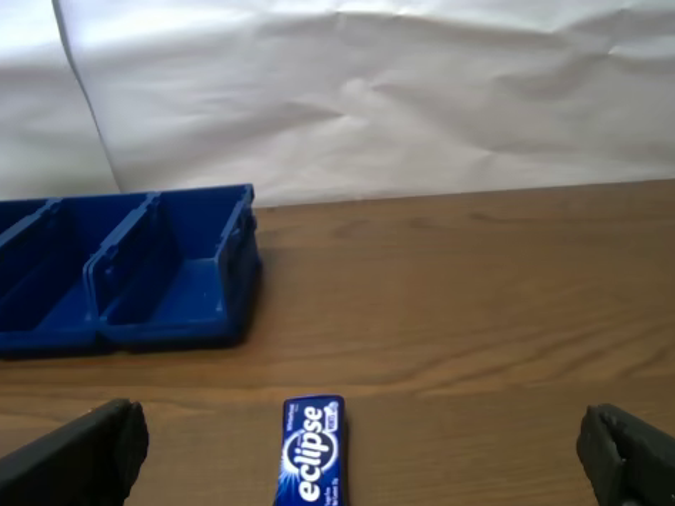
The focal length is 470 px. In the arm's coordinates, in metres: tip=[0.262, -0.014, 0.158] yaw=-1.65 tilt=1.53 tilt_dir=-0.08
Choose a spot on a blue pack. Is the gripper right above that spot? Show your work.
Blue pack: at (311, 453)
Going straight down, the gripper lands: below the picture
Error right in the picture ≈ -0.042 m
Error up in the picture ≈ 0.098 m
Picture right, in the arm's axes = (cos(yaw), sin(yaw)) = (cos(-1.65), sin(-1.65)) = (-0.079, -0.997)
Picture up, in the arm's axes = (-sin(yaw), cos(yaw)) = (0.997, -0.079)
Move = error right × picture right + error up × picture up = -0.042 × (-0.079, -0.997) + 0.098 × (0.997, -0.079) = (0.101, 0.034) m
Goal = tip + move = (0.262, -0.014) + (0.101, 0.034) = (0.363, 0.020) m
Length of the move = √(0.101² + 0.034²) = 0.107 m
Lined up (within 0.02 m)? 0.107 ≥ 0.02, so no
